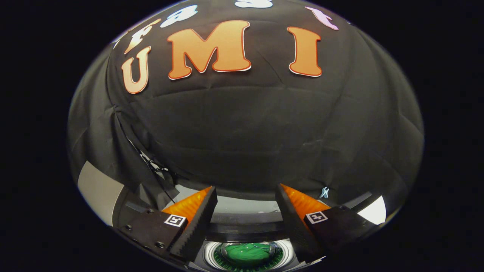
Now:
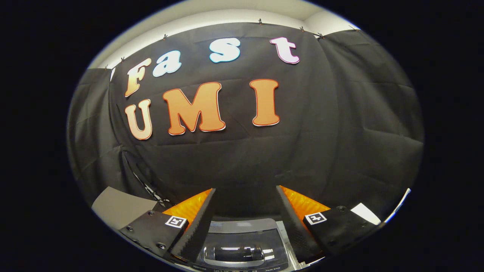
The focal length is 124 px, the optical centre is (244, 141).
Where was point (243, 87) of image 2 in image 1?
[278, 29]
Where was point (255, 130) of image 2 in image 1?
[291, 78]
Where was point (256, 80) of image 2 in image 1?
[296, 27]
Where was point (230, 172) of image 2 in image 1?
[249, 132]
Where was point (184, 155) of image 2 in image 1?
[188, 107]
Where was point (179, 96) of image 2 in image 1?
[189, 34]
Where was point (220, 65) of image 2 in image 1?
[248, 9]
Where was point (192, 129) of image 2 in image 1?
[201, 69]
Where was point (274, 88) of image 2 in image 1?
[317, 40]
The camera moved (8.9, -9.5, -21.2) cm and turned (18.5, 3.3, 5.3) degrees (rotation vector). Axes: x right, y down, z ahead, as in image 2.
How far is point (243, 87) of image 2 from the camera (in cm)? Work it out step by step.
In image 1: (278, 29)
Lens distortion: too large to triangulate
Estimated depth ≈ 66.9 cm
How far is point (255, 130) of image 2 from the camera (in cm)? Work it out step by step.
In image 1: (291, 78)
Lens distortion: too large to triangulate
Estimated depth ≈ 75.4 cm
